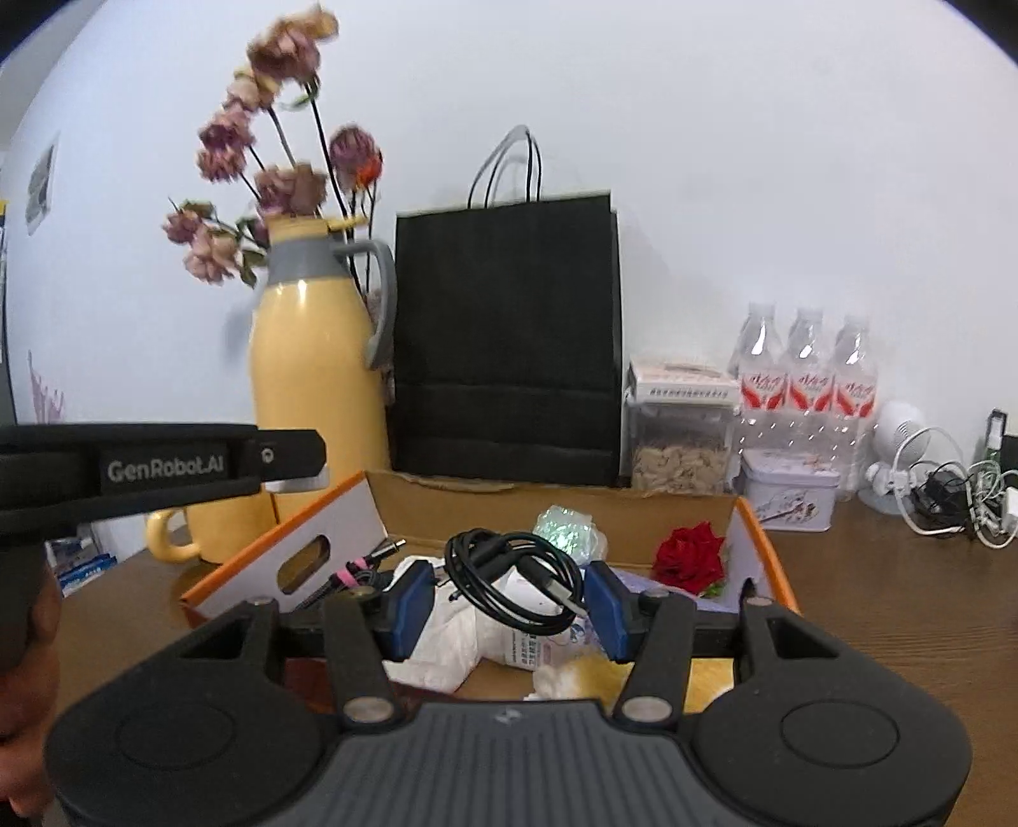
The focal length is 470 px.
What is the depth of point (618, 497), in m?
0.363
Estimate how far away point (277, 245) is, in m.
0.392
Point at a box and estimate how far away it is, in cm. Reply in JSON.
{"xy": [758, 540], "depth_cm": 27.8}
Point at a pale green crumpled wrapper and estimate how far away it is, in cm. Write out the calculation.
Pixel: (563, 525)
Endpoints: (544, 511), (605, 555)
Span in pixels = sqrt((605 - 544)^2 + (555 - 511)^2) = 75 px
Physical span: about 5.6 cm
Depth = focal length * physical span / span in pixels = 470 * 5.6 / 75 = 35.1 cm
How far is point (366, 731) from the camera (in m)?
0.052
